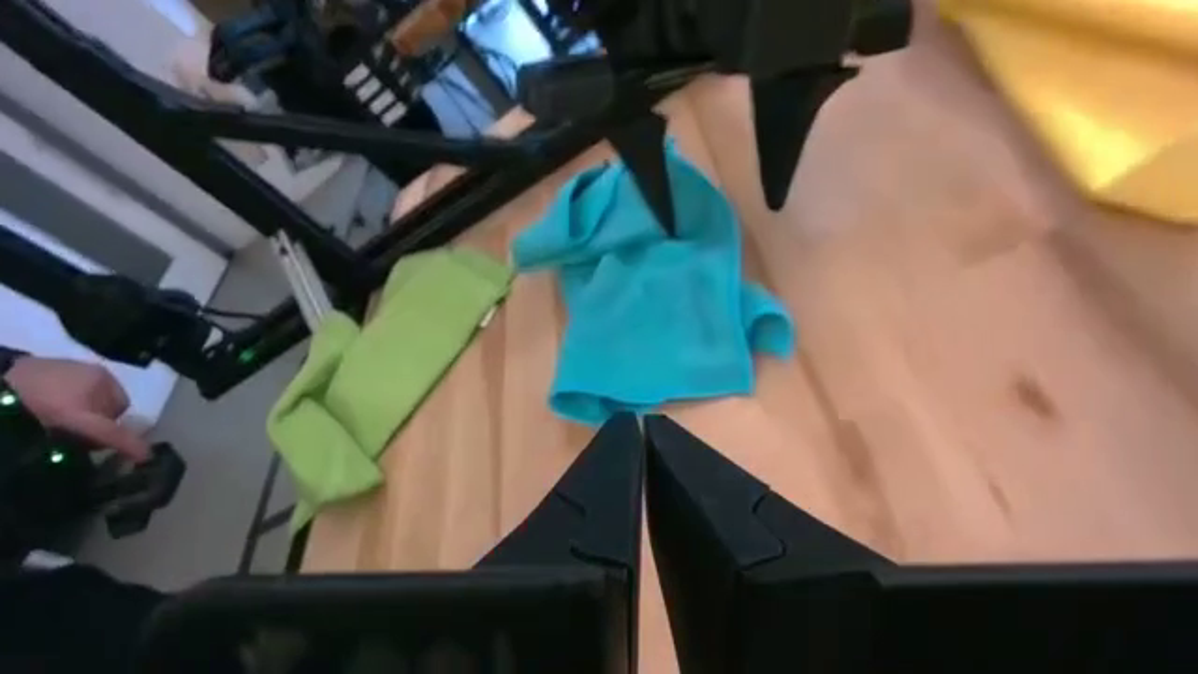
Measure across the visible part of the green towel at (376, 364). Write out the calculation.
Actual size ≈ 22.2 cm
Edges: (296, 486), (451, 251)
Apparent size = √((451 − 296)² + (486 − 251)²) = 282 px
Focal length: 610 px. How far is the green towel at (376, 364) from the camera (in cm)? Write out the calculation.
Depth = focal length × actual size / apparent size = 610 × 22.2 / 282 = 48.0 cm
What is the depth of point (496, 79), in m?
1.53
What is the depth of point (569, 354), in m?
0.34
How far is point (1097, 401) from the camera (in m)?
0.21
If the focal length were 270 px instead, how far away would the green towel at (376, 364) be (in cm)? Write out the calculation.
Depth = focal length × actual size / apparent size = 270 × 22.2 / 282 = 21.3 cm
